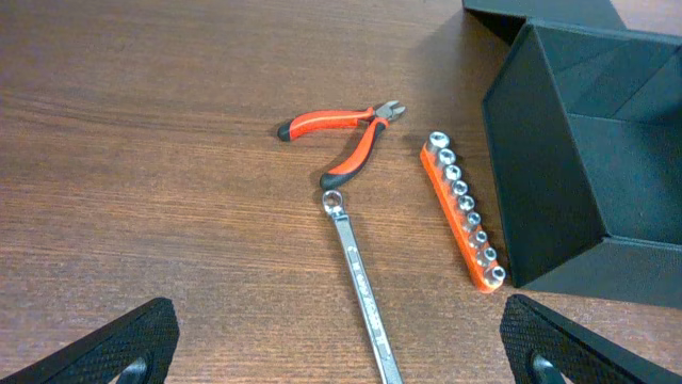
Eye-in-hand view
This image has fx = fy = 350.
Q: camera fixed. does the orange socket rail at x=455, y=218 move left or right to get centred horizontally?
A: left
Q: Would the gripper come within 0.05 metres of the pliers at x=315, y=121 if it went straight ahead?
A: yes
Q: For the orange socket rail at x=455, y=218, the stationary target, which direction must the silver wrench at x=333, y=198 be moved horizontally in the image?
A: right
